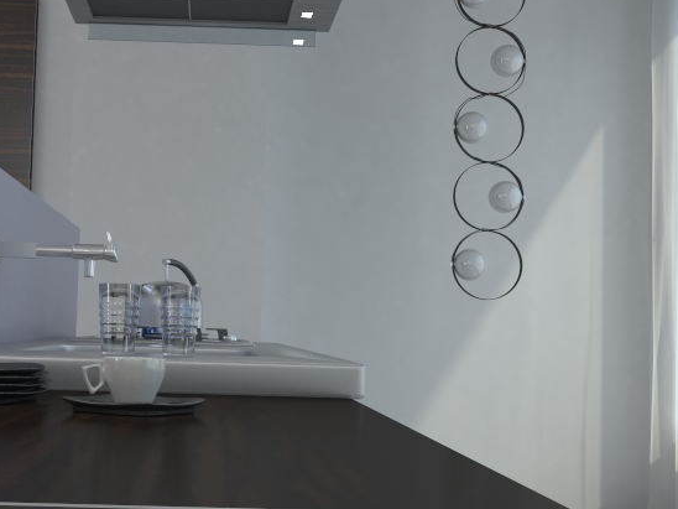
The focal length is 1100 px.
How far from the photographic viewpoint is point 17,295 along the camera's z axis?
2646mm

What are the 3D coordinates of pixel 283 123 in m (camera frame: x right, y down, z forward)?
(-0.31, -0.73, 6.09)

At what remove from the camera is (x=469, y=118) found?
5.47m

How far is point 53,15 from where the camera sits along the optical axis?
512cm

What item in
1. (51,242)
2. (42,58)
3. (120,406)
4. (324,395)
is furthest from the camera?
(42,58)

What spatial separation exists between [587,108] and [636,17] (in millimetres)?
589

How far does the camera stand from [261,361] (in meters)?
1.76

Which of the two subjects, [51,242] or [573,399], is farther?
[573,399]

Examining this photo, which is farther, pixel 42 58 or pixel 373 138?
pixel 373 138

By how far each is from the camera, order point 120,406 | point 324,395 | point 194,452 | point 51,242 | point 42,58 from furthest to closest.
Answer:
point 42,58
point 51,242
point 324,395
point 120,406
point 194,452

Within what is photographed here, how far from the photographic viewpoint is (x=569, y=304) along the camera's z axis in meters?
6.21

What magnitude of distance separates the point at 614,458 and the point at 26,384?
524 cm

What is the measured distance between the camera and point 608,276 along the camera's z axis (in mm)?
6248

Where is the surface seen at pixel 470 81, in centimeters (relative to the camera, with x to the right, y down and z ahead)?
(73, -97, 623)

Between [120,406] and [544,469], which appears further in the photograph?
[544,469]

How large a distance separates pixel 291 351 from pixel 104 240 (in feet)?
9.00

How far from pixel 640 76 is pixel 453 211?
4.28 feet

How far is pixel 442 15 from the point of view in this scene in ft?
20.4

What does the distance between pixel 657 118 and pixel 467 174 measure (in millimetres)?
1026

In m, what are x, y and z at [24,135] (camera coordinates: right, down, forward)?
(-1.46, -0.55, 5.00)

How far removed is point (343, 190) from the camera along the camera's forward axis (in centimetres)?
610

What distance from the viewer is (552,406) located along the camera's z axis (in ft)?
20.2

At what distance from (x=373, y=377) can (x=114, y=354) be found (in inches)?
170
